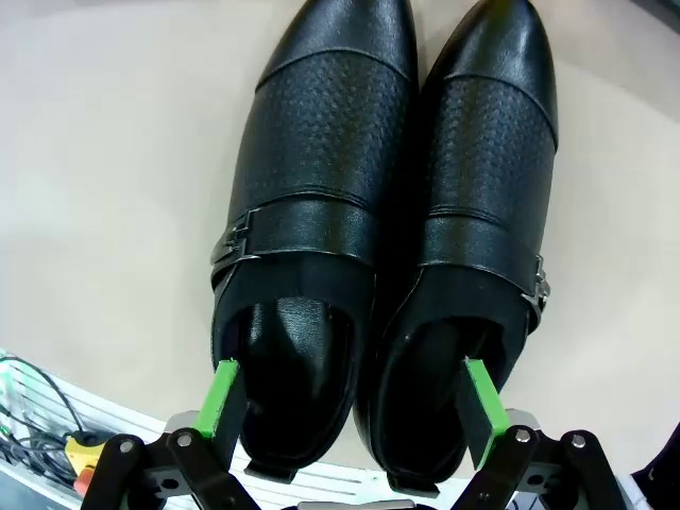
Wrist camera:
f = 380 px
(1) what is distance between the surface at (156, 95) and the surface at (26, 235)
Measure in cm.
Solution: Approx. 16.7 centimetres
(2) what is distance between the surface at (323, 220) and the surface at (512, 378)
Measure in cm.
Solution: Approx. 19.8 centimetres
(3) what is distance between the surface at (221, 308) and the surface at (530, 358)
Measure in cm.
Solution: Approx. 21.3 centimetres
